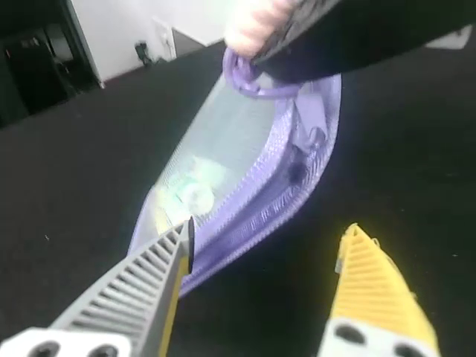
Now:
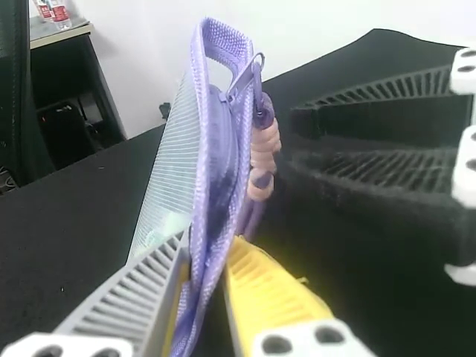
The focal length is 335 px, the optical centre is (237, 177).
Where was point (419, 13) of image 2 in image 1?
out of view
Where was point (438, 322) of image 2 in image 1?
hidden
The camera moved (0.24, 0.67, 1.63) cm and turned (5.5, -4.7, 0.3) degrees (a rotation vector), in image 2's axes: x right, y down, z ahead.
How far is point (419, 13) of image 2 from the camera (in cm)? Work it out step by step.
In image 1: out of view, so can't triangulate
Depth ≈ 62.7 cm
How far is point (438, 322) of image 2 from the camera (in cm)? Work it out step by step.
In image 1: hidden, so can't triangulate
Depth ≈ 22.7 cm
